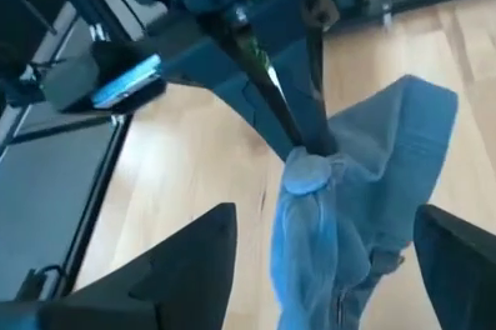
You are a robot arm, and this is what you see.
How far does the TCP still need to travel forward to reach the level of the button (centimeters)? Format: JSON
=> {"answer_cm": 4.9}
For the button, what's the left/right correction for the gripper (centimeters)? Format: JSON Count left as positive.
=> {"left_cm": 0.3}
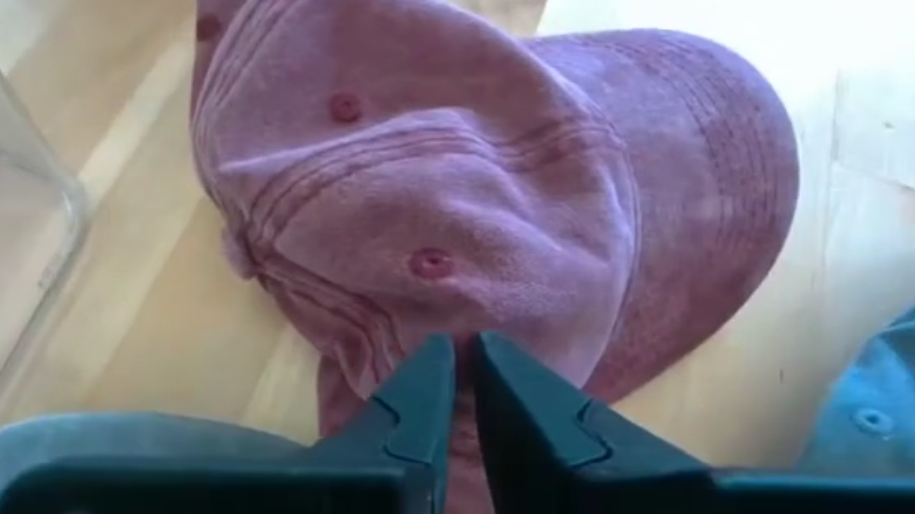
How far does the TCP still need to travel forward to reach the level of the hat (centimeters)? Format: JSON
=> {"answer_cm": 2.7}
For the hat, what's the left/right correction for the gripper (centimeters)? Format: JSON Count left as positive.
=> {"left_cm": -0.7}
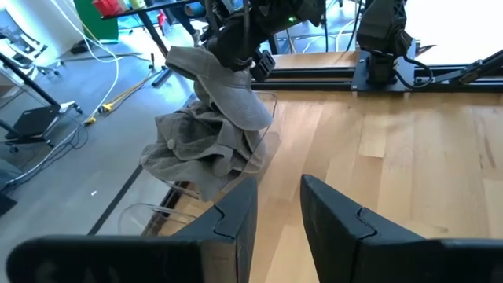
How far does the TCP still need to travel forward to reach the level of the grey hat near [225, 83] (centimeters)? Format: JSON
=> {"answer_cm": 32.3}
For the grey hat near [225, 83], what's the left/right correction for the gripper (centimeters)? Format: JSON Count left as positive.
=> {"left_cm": 5.6}
